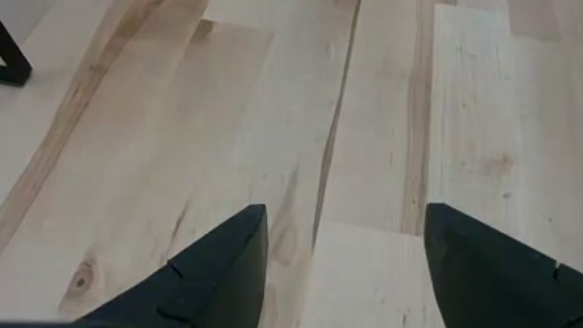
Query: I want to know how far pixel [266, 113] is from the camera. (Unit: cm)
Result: Approximately 23.1 centimeters.
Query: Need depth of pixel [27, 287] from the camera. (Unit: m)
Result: About 0.183 meters from the camera.
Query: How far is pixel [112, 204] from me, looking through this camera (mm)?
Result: Roughly 203 millimeters.
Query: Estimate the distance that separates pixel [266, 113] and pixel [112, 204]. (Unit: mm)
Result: Approximately 80 millimeters.
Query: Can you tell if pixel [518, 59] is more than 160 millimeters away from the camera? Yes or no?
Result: yes
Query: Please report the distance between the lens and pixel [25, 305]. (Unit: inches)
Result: Somewhere near 7.1 inches.
